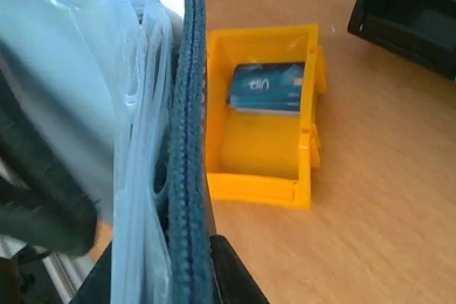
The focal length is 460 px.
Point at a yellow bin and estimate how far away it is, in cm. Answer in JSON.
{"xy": [260, 156], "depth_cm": 49.6}
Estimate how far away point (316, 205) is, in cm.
44.7
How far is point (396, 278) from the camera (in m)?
0.39
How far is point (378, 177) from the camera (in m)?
0.44
